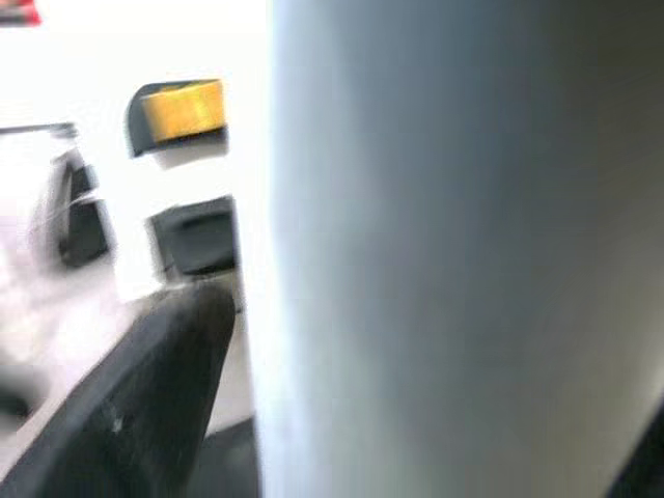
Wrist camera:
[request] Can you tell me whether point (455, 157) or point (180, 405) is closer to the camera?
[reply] point (455, 157)
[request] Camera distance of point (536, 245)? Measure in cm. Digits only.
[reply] 5.3
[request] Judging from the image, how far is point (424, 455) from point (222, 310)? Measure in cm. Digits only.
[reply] 4.6
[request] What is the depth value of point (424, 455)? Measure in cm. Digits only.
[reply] 6.0
